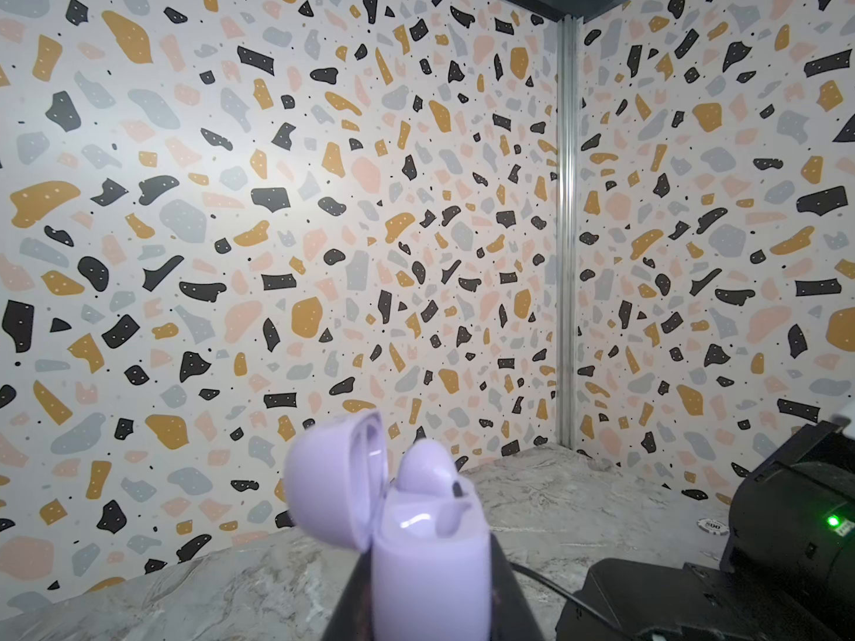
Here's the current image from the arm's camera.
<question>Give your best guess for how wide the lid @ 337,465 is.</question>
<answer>about 2.2 cm</answer>
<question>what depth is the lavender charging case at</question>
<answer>about 7.4 cm</answer>
